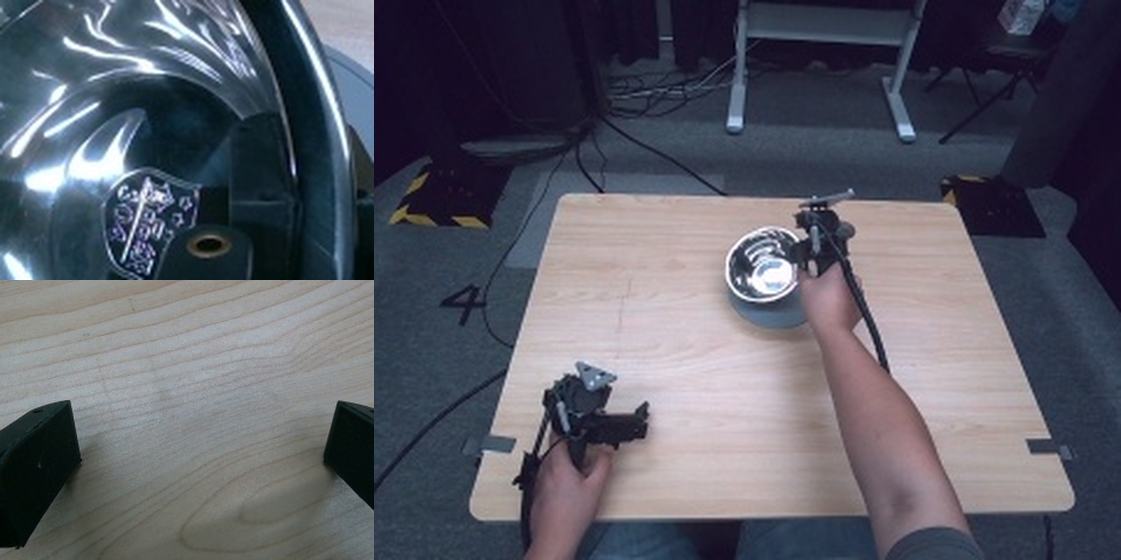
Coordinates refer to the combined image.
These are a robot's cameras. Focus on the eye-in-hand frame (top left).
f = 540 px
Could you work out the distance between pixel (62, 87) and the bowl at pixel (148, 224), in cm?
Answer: 4.1 centimeters or so.
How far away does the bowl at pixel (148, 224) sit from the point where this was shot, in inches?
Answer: About 4.6 inches from the camera.
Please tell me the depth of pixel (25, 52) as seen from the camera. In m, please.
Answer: 0.133 meters from the camera.
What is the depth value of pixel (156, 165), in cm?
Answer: About 12.1 centimeters from the camera.
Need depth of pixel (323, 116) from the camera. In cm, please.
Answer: It's 7.1 centimeters away.
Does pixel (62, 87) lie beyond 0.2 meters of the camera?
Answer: Nope.
